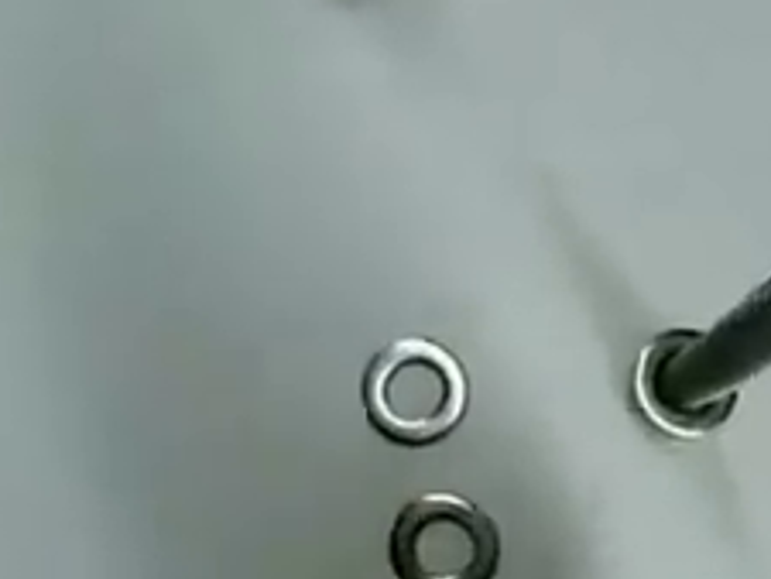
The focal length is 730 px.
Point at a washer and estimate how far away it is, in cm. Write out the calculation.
Position in the image: (409, 354)
Edge pixels: (377, 355), (450, 428)
Apparent span = √((450 - 377)² + (428 - 355)²) = 103 px
Real span ≈ 1.9 cm
Depth = focal length · real span / apparent span = 730 · 1.9 / 103 = 13.5 cm
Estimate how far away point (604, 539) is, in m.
0.128
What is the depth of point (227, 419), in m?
0.133
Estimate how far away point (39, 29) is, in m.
0.155
